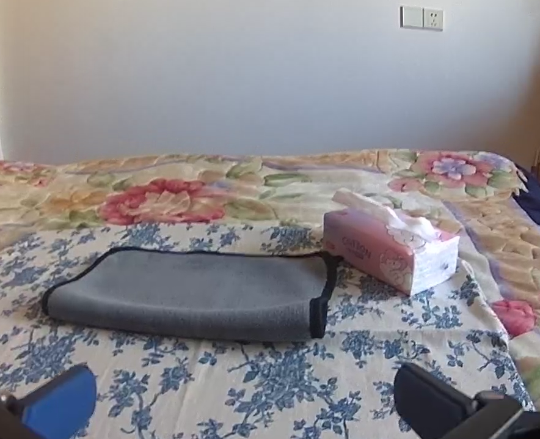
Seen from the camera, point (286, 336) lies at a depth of 15.6 inches.
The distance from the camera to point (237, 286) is 19.6 inches.
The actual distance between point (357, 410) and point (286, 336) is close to 4.0 inches.
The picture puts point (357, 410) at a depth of 12.7 inches.
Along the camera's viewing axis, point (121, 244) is 25.3 inches out.
